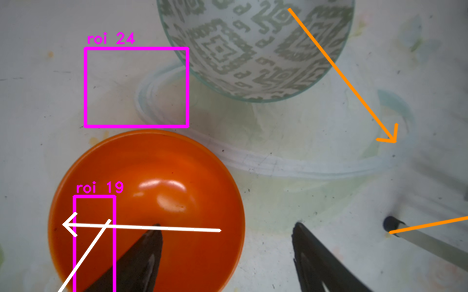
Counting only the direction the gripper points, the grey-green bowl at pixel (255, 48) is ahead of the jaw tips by 0.101 m.
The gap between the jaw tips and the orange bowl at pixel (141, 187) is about 0.075 m.
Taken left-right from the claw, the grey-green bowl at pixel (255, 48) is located 0.026 m right.
